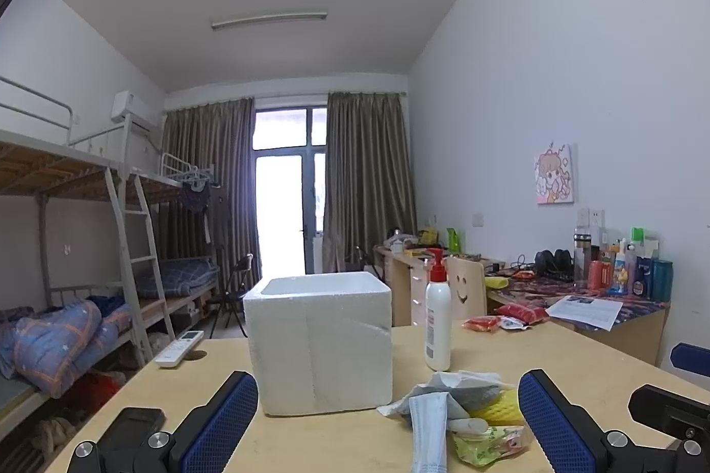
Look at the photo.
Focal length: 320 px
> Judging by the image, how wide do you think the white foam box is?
Approximately 17.3 centimetres.
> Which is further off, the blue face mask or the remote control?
I think the remote control.
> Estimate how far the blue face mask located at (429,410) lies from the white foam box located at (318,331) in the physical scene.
Estimated: 15.5 centimetres.
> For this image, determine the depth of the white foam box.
It's 35.8 centimetres away.
